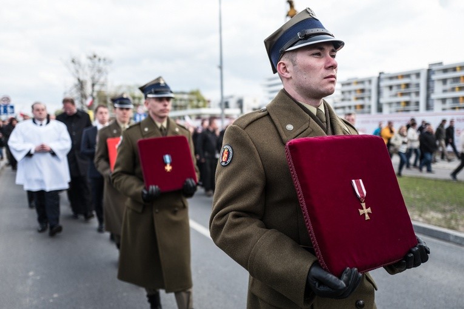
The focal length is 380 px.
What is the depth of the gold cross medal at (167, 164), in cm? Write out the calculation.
Opposite edges: (166, 154), (169, 172)
Actual size ≈ 15.5 cm
Apparent size = √((169 - 166)² + (172 - 154)²) = 18 px
Distance = focal length × actual size / apparent size = 380 × 15.5 / 18 = 327.2 cm
